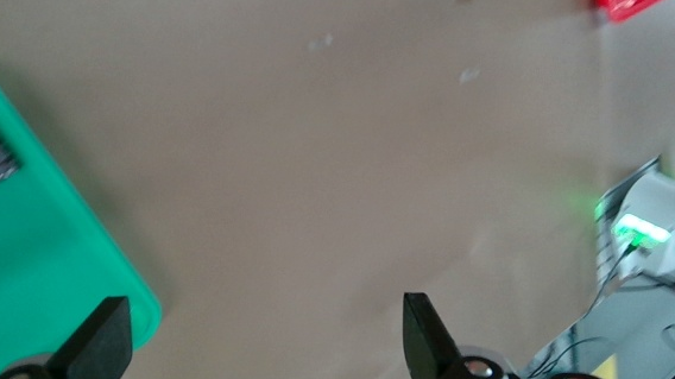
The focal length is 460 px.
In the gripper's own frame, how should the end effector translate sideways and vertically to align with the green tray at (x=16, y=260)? 26.1 centimeters to the left and 8.8 centimeters down.
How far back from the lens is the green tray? 43.8 centimeters.
